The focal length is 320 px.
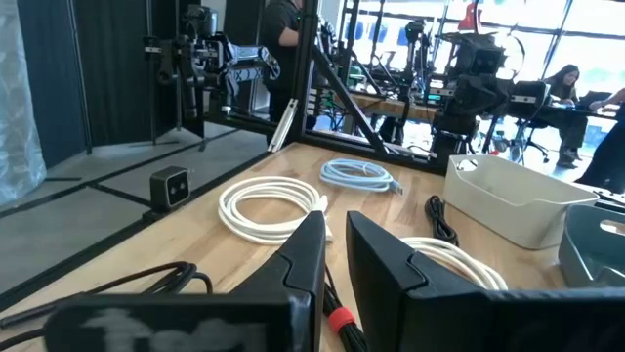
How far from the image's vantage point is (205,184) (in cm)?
52.4

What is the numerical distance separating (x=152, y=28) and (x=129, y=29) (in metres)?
0.196

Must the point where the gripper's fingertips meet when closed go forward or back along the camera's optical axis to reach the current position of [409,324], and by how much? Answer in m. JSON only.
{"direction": "back", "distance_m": 0.047}

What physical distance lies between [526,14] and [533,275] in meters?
4.425

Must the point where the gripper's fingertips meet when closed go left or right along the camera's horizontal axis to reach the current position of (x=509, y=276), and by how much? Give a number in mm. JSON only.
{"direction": "right", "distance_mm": 241}

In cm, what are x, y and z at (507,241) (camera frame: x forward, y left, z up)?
(48.5, -30.2, -10.3)

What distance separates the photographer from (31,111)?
5.799 feet

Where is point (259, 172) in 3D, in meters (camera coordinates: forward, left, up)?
(0.614, 0.100, 0.002)

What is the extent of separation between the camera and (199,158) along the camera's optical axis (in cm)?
263.5

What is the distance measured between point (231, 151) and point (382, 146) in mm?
2311

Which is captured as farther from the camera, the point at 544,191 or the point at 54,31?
the point at 54,31

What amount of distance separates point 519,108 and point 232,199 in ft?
1.674

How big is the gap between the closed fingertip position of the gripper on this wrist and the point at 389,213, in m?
0.427

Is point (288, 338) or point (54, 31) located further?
point (54, 31)

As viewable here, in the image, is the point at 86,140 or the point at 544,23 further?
the point at 544,23

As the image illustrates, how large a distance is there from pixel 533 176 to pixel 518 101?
13.5 cm

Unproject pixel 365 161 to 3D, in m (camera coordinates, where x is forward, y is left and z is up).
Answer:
(0.752, -0.128, 0.028)

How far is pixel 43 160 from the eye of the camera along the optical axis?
199.6 centimetres

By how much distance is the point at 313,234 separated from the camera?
3.41 inches

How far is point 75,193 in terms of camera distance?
1900mm

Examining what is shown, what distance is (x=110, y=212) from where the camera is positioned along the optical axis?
175.7 cm

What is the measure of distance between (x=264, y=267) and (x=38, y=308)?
31.3cm

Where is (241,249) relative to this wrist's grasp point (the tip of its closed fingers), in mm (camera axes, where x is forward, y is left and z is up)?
(272, 94, -73)

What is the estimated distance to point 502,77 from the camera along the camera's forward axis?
0.556 meters

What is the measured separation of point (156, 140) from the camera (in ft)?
9.563

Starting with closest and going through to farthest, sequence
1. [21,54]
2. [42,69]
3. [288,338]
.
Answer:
[288,338] < [21,54] < [42,69]

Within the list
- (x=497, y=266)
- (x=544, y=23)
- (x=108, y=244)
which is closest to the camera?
(x=108, y=244)
